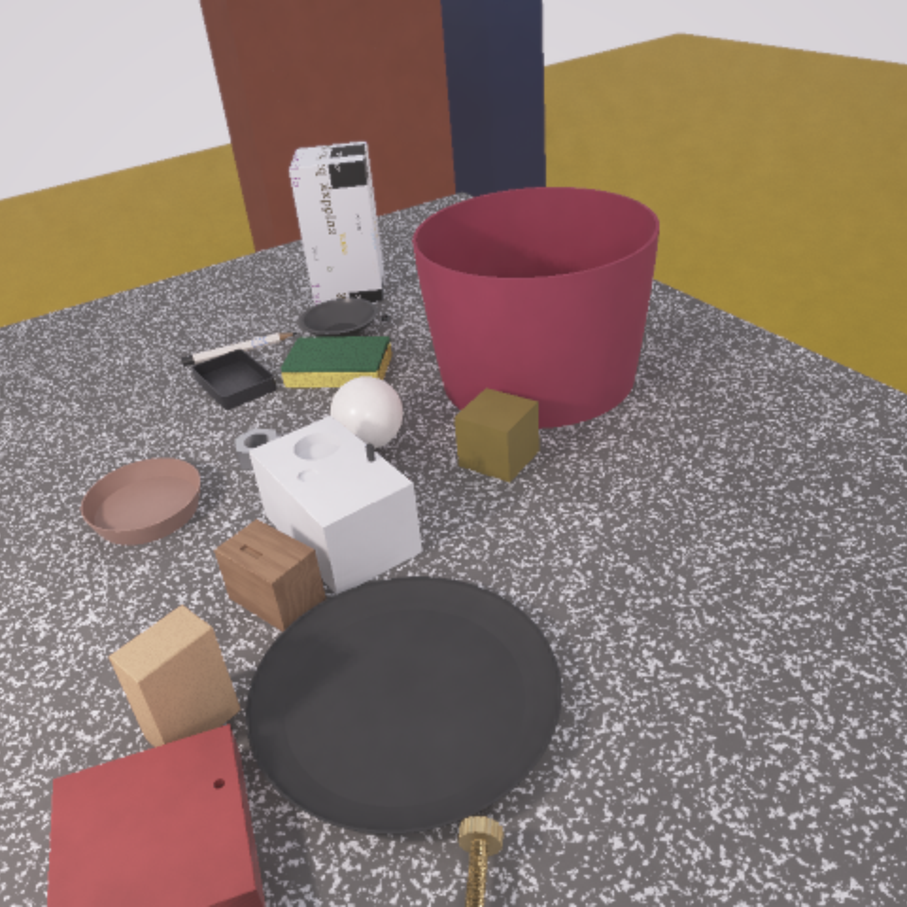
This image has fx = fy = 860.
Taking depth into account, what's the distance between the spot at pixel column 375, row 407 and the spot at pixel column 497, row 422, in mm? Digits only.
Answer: 112
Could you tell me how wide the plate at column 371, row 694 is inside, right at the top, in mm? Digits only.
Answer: 199
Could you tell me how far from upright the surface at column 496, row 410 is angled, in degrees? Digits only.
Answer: 90
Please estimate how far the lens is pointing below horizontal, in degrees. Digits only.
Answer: 35
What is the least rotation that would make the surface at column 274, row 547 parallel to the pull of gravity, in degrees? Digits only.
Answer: 90
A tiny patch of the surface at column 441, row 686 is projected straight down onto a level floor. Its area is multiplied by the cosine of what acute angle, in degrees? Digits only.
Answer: 0
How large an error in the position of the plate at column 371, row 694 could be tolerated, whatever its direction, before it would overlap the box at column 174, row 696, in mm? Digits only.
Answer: 8
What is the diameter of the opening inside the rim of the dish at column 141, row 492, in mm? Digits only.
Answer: 101
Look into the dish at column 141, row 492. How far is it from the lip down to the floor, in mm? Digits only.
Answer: 16
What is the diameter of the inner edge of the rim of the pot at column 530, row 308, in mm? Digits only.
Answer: 216
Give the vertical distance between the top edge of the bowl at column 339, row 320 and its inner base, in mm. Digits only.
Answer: 20
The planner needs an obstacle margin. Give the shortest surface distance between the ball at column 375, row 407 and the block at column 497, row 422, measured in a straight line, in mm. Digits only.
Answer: 61
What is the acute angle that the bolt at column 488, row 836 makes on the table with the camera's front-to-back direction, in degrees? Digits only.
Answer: 10
